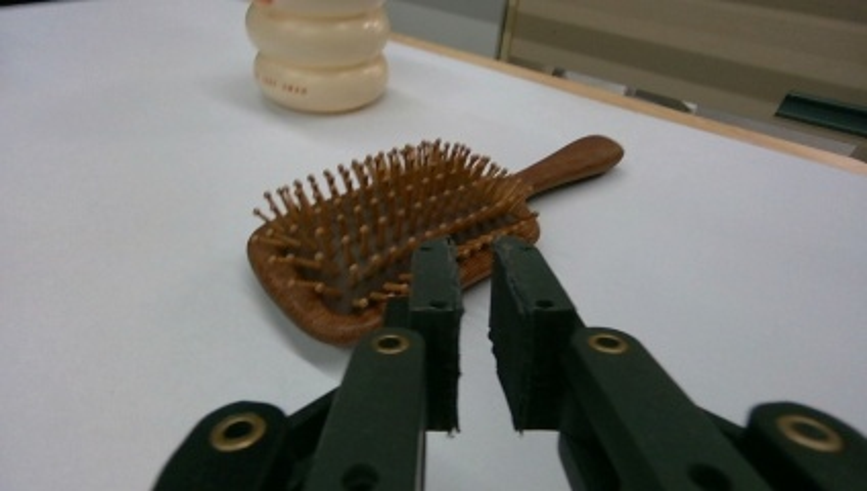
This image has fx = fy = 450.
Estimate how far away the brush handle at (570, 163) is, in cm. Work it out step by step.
Actual span: about 2.2 cm
Endpoints: (562, 147), (578, 178)
Span in the image = sqrt((578 - 562)^2 + (178 - 147)^2) = 35 px
Distance = focal length * actual span / span in the image = 450 * 2.2 / 35 = 28.3 cm
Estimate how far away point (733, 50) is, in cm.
114.1
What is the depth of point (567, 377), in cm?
7.4
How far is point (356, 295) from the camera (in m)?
0.163
